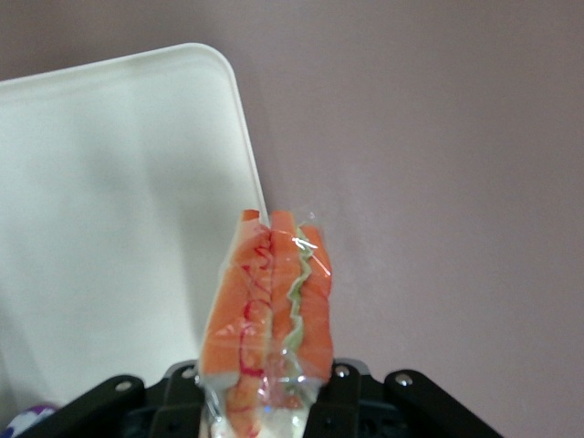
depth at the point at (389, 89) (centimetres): 31.3
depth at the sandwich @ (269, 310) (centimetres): 12.9
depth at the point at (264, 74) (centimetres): 30.5
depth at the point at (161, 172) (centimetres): 30.2
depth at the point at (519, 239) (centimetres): 32.9
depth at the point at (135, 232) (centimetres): 30.2
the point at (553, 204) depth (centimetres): 32.9
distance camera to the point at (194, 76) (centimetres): 30.0
